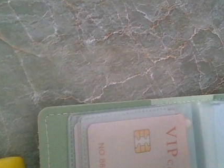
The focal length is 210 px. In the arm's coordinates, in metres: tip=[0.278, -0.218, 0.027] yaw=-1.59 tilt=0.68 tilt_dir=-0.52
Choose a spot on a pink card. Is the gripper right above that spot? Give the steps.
Pink card: at (136, 162)
Where the gripper would land: (119, 156)
Error right in the picture ~ 0.009 m
Error up in the picture ~ -0.004 m
Picture right, in the arm's axes = (cos(yaw), sin(yaw)) = (cos(-1.59), sin(-1.59)) = (-0.019, -1.000)
Picture up, in the arm's axes = (-sin(yaw), cos(yaw)) = (1.000, -0.019)
Move = error right * picture right + error up * picture up = 0.009 * (-0.019, -1.000) + (-0.004) * (1.000, -0.019) = (-0.004, -0.009) m
Target = tip + move = (0.278, -0.218) + (-0.004, -0.009) = (0.274, -0.227) m
Length of the move = sqrt((-0.004)**2 + (-0.009)**2) = 0.010 m
Lined up (within 0.02 m)? 0.010 < 0.02, so yes
